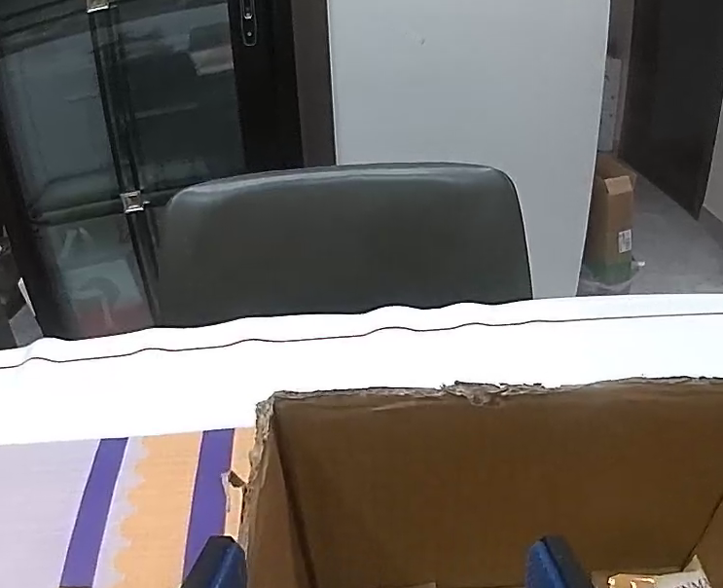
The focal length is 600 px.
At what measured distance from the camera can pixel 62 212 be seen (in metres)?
1.424

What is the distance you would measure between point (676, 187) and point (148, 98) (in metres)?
2.667

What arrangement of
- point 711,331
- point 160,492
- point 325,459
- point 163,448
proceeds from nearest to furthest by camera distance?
point 325,459, point 160,492, point 163,448, point 711,331

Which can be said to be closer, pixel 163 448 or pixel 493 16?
pixel 163 448

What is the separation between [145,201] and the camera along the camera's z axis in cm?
143.0

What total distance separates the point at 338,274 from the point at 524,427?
1.253 feet

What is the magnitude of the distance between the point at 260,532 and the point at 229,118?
4.249 feet

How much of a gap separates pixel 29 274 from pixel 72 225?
180 mm

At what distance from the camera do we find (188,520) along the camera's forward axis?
0.366 metres

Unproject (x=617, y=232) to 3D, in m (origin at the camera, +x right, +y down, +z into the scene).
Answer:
(0.646, -0.175, 1.427)

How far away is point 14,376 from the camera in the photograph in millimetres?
524

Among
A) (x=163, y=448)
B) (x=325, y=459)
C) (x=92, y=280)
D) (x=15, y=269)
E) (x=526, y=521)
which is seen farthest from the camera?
(x=15, y=269)

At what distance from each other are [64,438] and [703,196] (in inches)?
115.01

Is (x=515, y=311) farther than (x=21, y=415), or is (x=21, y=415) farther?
(x=515, y=311)

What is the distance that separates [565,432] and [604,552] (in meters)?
0.102

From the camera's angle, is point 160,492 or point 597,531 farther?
point 160,492

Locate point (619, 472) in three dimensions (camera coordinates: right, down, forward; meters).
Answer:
(0.121, 0.080, 0.252)

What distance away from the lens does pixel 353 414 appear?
23.6 centimetres

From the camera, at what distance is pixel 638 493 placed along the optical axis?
26.0cm

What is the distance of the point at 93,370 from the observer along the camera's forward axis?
1.715 ft

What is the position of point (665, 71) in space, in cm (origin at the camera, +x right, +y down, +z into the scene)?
(164.6, -130.8, 287.6)

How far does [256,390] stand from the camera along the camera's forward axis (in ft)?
1.583

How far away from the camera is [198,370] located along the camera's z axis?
1.675ft
